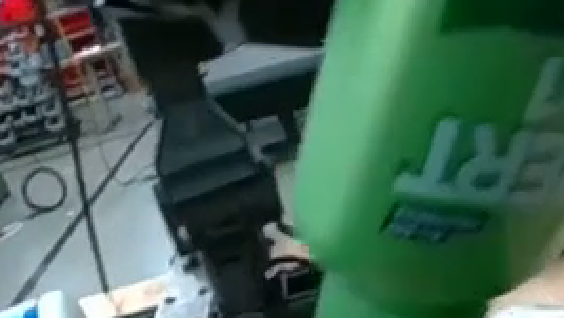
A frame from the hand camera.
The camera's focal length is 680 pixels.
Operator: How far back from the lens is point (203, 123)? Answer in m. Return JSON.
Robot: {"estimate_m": 0.489}
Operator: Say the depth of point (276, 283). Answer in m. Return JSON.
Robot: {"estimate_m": 0.542}
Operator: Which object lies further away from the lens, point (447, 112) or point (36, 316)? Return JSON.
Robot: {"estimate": "point (36, 316)"}
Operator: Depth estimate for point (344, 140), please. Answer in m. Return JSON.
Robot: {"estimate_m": 0.073}
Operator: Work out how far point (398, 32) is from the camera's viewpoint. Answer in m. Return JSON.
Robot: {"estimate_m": 0.065}
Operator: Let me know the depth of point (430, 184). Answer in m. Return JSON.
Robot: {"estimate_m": 0.070}
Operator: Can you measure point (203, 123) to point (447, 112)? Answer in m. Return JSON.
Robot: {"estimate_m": 0.429}
